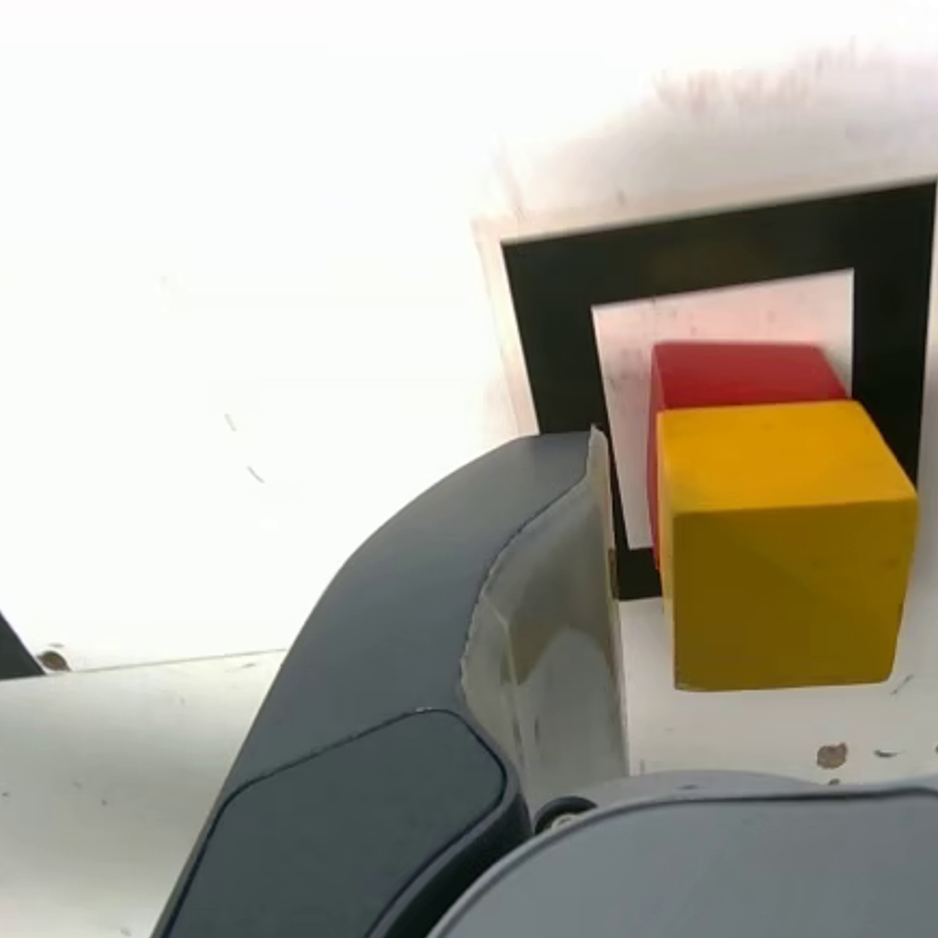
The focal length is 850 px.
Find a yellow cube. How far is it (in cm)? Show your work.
Location: (803, 559)
Endpoints: (663, 551), (912, 539)
Span in pixels = √((912 − 663)² + (551 − 539)²) = 249 px
Actual span ≈ 4.1 cm
Depth = focal length × actual span ÷ span in pixels = 850 × 4.1 ÷ 249 = 14.0 cm
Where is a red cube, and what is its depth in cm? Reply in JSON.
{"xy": [693, 371], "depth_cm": 19.2}
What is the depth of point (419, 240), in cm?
18.9
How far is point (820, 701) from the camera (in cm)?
26.9
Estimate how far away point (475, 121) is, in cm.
17.6
